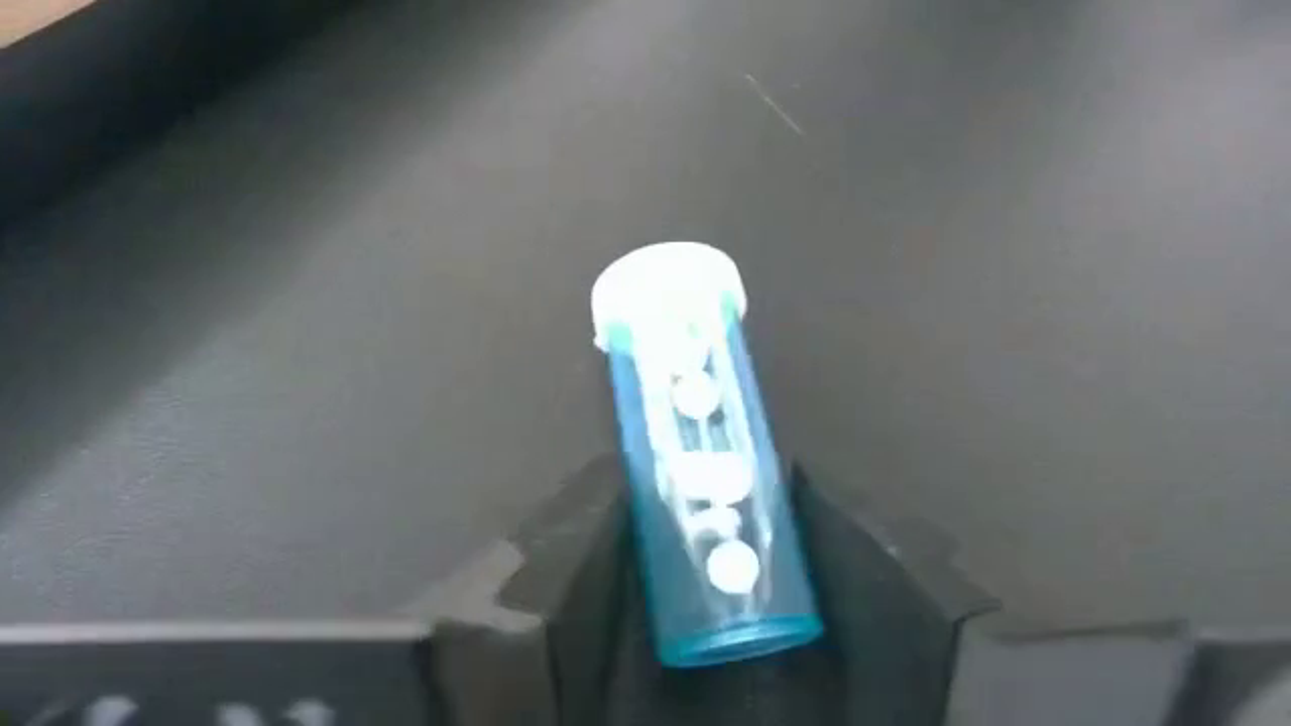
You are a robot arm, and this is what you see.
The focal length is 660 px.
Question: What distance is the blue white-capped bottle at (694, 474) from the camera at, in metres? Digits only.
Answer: 0.093

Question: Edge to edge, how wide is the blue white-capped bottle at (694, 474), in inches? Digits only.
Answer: 0.9

